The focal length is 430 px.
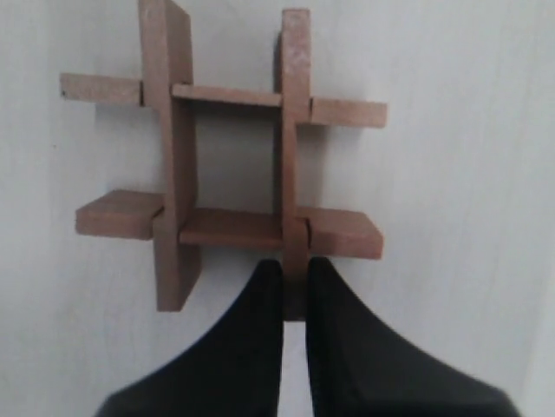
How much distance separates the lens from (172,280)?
107 mm

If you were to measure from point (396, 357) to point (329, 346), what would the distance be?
1.1 cm

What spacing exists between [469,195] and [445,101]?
29 mm

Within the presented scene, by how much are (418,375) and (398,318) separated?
0.08m

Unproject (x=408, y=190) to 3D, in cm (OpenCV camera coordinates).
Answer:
(4.0, 0.0, 12.8)

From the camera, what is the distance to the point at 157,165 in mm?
125

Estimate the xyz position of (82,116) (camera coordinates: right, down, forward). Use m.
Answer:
(-0.055, -0.021, 0.122)

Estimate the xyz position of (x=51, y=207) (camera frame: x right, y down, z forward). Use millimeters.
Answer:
(-66, 5, 127)

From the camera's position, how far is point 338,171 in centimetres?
12.7

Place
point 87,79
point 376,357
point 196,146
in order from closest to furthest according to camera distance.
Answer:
1. point 376,357
2. point 87,79
3. point 196,146

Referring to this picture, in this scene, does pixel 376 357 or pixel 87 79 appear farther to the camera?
pixel 87 79

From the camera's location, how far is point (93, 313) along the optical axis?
0.13 m

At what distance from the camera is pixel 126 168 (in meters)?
0.12

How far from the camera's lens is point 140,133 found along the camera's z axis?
0.12 metres

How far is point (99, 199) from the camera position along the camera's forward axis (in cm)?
11.6

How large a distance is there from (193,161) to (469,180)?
0.267 ft

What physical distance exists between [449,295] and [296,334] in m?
0.05

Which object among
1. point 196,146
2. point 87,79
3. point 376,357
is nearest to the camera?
point 376,357

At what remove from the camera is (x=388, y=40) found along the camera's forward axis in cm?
12.0

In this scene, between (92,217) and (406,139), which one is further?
(406,139)

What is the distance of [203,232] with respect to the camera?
109mm

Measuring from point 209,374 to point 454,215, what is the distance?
9.5 cm

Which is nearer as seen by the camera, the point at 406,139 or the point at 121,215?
the point at 121,215
